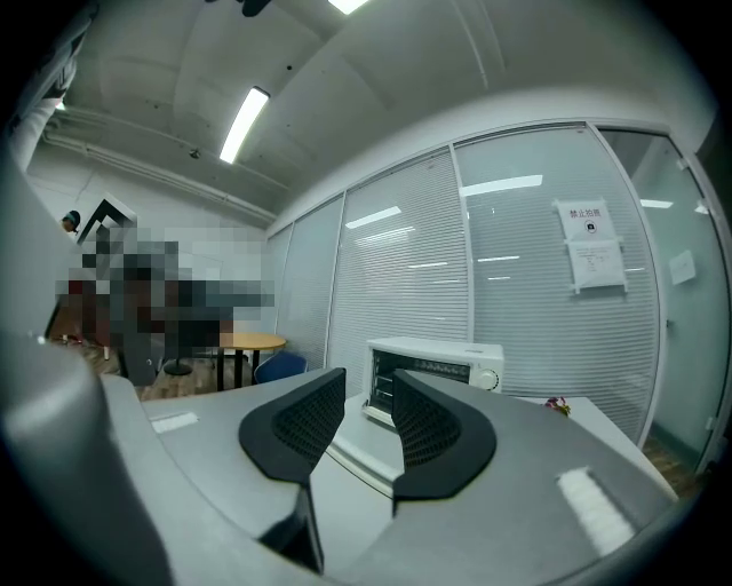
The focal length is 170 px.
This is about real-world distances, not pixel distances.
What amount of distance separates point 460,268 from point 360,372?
0.941 metres

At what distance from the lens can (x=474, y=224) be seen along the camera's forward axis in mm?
856

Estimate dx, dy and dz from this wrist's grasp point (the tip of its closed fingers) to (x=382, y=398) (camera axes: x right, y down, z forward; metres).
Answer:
(0.061, 0.354, 0.463)

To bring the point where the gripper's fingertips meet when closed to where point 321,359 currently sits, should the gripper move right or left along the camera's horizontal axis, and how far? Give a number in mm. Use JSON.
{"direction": "left", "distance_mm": 394}

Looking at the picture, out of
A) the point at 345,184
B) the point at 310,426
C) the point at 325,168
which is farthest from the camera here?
the point at 325,168

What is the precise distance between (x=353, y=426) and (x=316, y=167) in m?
3.030

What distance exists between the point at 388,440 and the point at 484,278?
82.0cm

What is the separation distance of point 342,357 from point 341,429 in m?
0.868

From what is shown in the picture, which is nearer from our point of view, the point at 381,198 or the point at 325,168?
the point at 381,198

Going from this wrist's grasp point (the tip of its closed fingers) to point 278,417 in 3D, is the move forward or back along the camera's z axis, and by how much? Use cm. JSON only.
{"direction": "back", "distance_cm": 5.1}

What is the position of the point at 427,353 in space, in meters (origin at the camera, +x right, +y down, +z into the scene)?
(0.159, 0.174, 0.433)

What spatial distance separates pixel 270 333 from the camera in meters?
2.118

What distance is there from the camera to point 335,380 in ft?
0.319

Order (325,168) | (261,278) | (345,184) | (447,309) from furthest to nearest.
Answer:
(261,278) > (325,168) > (345,184) > (447,309)

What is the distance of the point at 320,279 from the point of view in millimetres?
1624

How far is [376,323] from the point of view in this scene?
114.7 cm

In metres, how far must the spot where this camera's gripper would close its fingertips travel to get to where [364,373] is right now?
0.511

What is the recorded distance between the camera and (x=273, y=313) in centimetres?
216.2

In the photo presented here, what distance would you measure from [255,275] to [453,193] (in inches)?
129.55

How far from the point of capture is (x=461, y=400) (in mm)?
64

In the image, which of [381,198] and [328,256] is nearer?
[381,198]

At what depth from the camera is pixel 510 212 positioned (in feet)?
2.402

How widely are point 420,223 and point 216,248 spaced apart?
3.336 meters

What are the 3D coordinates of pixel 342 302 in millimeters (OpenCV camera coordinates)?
(-205, 119, 1381)

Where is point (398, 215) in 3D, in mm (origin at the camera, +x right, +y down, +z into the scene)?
(225, -531, 1202)

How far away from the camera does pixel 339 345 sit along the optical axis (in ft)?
4.340

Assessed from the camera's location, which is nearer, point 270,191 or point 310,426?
point 310,426
